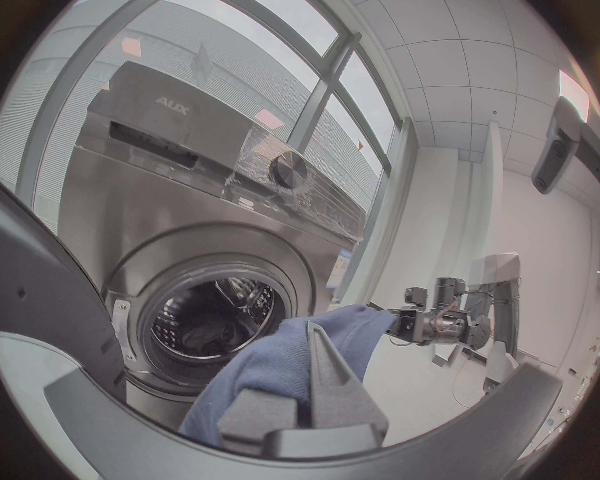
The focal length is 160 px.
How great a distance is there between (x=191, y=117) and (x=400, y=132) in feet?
9.046

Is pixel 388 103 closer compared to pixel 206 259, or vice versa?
pixel 206 259

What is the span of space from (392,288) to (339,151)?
2.018 m

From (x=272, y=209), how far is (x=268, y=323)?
1.047 ft

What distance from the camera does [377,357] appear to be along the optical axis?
3.528 ft

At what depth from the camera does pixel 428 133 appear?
1.847 m

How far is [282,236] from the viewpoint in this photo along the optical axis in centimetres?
28.1

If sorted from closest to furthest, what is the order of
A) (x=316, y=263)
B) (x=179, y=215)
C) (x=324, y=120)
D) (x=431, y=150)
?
(x=179, y=215) < (x=316, y=263) < (x=324, y=120) < (x=431, y=150)

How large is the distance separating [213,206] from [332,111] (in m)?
1.498

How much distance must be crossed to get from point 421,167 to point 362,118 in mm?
1574

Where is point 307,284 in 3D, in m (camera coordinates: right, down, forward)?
(0.017, 0.104, 0.369)

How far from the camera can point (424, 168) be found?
6.925 ft

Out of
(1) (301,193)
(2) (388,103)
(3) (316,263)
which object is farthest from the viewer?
(2) (388,103)

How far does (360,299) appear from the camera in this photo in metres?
1.960

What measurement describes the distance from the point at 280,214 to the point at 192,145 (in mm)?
160

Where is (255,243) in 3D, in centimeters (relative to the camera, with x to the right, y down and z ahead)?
(-7.3, 0.6, 26.1)

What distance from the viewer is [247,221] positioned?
0.234 metres

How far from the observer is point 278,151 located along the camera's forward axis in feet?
0.750

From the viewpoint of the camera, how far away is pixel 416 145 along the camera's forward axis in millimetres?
2106

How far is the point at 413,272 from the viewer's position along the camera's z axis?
6.646ft

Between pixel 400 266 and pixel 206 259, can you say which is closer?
pixel 206 259

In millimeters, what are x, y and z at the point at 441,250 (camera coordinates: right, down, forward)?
(2003, 161, 1847)

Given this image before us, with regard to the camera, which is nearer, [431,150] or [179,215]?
[179,215]
